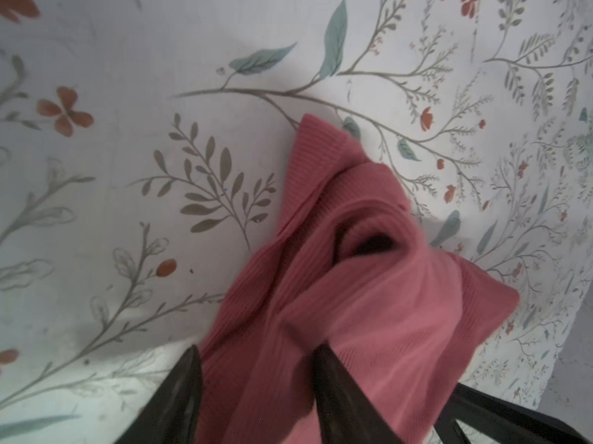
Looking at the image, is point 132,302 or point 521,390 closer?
point 132,302

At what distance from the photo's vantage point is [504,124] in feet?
0.619

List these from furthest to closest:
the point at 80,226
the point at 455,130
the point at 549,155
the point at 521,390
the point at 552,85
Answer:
1. the point at 521,390
2. the point at 549,155
3. the point at 552,85
4. the point at 455,130
5. the point at 80,226

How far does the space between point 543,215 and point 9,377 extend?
14.64 inches

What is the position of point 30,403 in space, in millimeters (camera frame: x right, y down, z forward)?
(-91, 59, 74)

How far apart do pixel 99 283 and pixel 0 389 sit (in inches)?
1.71

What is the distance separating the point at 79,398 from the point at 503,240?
0.294m

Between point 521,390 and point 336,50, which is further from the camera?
point 521,390

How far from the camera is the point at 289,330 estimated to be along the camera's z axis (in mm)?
87

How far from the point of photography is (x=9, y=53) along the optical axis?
54mm

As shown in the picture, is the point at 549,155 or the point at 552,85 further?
the point at 549,155

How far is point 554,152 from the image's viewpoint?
0.240 m

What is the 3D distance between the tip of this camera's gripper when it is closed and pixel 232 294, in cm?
2.6

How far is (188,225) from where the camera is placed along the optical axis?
8.9 centimetres

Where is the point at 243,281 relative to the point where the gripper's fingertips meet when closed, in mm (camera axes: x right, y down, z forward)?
(-8, -27, 7)

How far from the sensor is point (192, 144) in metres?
0.083

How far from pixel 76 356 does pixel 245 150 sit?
9.2cm

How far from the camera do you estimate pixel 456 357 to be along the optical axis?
16.1 centimetres

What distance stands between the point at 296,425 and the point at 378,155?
11.5 centimetres

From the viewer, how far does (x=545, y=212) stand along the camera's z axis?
0.854 feet

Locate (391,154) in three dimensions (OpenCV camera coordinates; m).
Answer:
(0.048, -0.033, 0.137)

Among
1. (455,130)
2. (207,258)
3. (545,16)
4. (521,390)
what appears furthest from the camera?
(521,390)

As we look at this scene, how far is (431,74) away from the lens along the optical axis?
0.140 m

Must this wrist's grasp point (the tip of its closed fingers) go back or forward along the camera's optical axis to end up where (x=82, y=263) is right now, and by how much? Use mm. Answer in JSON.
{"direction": "back", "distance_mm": 20}

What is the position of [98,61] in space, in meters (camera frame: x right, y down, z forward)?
(-0.057, -0.044, 0.065)

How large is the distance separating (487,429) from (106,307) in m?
0.212

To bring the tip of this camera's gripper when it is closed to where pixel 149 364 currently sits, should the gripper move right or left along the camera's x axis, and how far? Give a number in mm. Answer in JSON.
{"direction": "left", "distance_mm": 44}
